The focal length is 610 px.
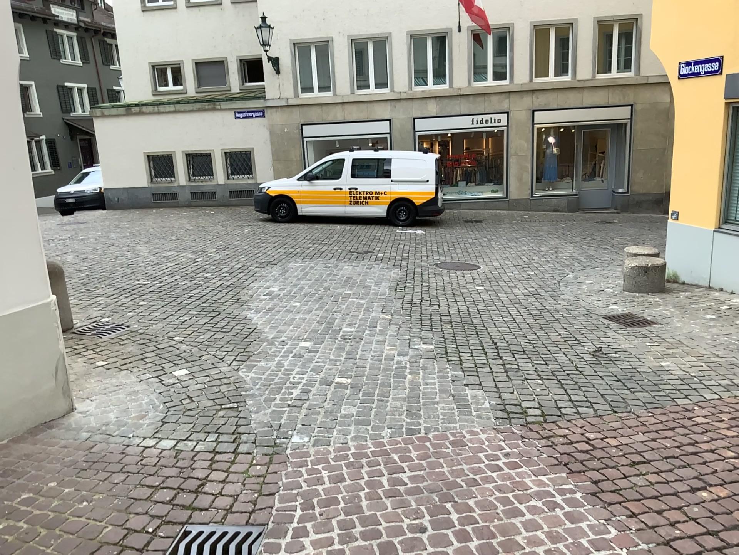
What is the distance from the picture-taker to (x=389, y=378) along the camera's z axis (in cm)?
454

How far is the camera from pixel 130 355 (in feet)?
16.2

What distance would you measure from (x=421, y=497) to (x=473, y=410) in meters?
1.17

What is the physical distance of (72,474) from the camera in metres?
3.16

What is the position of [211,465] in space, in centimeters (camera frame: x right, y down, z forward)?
(-81, 100, 328)

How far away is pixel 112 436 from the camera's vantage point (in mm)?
3588

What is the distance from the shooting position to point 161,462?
3295 millimetres

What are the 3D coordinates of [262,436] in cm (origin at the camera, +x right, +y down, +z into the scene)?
(-59, 94, 363)

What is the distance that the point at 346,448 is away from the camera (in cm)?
350

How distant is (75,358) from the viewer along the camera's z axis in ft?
15.9

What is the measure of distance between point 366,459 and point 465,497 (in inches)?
24.8

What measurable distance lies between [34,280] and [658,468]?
3682 mm

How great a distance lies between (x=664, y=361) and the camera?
16.1 feet

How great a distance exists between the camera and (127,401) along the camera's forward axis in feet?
13.4

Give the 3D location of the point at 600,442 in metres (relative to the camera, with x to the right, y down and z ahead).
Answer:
(1.36, 0.94, 3.53)

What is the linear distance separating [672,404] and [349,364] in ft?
7.53

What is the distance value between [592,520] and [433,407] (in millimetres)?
1454
